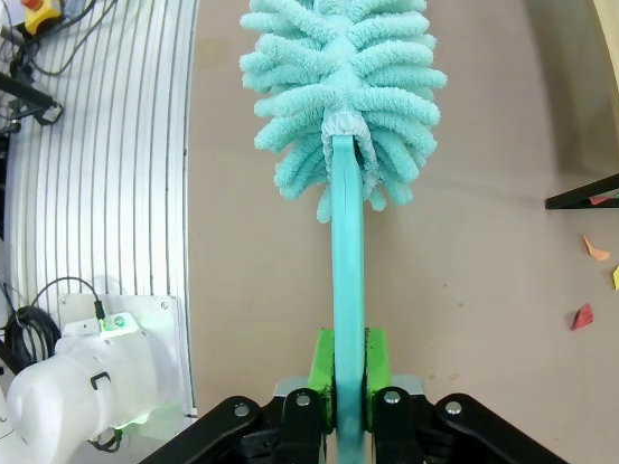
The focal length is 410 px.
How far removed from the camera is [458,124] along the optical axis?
398 mm

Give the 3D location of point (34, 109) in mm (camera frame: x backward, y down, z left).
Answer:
(-541, -204, 459)

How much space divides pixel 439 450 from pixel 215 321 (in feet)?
1.190

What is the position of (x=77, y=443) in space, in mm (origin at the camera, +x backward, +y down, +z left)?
(-360, 238, 265)

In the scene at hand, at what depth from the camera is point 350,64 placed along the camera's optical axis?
11.0cm

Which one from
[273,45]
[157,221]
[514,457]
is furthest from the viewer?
[157,221]

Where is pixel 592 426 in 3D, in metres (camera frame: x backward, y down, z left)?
(-0.354, 0.232, -0.333)

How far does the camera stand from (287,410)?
0.327 feet

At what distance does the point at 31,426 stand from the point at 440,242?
472 mm

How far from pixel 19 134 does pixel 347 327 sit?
2.738 feet

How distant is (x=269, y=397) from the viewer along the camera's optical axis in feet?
1.364

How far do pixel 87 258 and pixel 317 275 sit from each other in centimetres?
43.6

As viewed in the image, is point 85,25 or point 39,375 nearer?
point 39,375

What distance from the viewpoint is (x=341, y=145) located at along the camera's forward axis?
11.1 centimetres

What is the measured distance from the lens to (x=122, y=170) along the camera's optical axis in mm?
614

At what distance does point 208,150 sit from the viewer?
0.439m

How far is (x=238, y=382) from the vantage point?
0.421m

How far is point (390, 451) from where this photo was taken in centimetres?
8.2

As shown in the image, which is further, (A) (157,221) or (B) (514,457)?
(A) (157,221)

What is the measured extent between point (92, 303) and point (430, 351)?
52.3 centimetres

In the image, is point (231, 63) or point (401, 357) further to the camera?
point (231, 63)

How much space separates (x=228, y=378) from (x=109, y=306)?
29.5 centimetres

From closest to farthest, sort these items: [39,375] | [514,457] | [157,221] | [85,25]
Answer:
[514,457]
[39,375]
[157,221]
[85,25]
